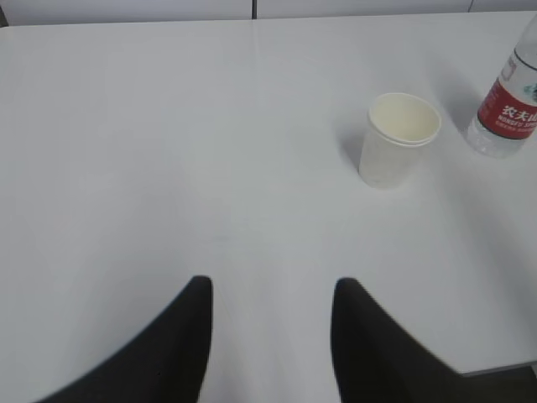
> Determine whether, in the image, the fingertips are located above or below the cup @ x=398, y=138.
below
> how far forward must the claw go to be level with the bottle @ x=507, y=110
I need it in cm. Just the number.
34.7
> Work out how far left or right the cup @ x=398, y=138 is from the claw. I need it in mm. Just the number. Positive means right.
119
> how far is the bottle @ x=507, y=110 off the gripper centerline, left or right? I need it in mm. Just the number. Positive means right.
251
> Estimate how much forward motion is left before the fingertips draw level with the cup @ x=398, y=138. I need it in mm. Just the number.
283
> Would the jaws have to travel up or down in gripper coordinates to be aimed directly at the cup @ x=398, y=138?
down
